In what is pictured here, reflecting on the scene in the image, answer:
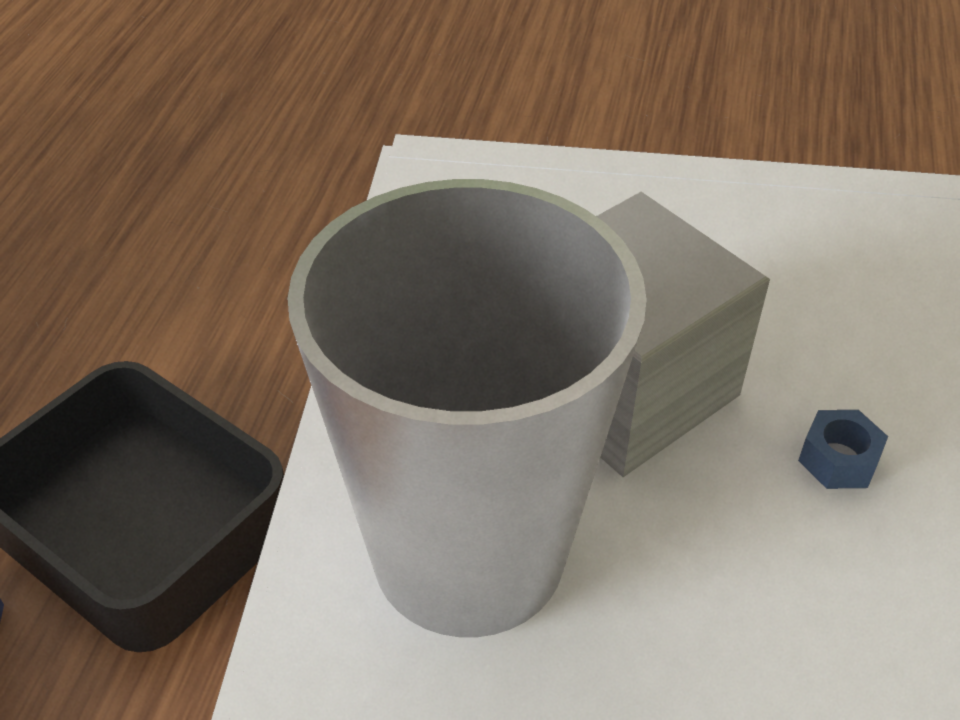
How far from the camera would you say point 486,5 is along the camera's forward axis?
126.0 cm

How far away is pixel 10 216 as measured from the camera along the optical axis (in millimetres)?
1002

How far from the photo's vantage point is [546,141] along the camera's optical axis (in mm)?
1083

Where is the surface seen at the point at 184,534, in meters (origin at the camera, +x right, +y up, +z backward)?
(-0.201, -0.119, -0.765)

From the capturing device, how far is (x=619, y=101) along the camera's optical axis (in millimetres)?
1130

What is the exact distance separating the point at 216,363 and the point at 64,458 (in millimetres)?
135

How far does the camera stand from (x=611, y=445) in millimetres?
297

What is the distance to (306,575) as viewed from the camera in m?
0.280

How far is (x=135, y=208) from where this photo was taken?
101.0cm

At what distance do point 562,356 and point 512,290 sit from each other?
0.75 inches

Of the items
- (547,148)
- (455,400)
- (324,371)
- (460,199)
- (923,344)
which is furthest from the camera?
(547,148)

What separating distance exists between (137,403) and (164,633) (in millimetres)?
200

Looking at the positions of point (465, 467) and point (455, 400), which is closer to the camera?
point (465, 467)

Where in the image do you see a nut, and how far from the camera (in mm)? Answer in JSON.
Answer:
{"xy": [846, 434], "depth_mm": 307}

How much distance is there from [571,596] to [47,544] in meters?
0.580

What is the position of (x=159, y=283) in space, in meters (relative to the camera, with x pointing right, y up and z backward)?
(-0.269, 0.064, -0.942)

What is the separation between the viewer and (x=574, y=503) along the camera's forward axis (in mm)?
238

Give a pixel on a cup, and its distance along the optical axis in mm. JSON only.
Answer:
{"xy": [467, 340], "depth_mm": 268}

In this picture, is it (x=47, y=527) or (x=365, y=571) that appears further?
(x=47, y=527)
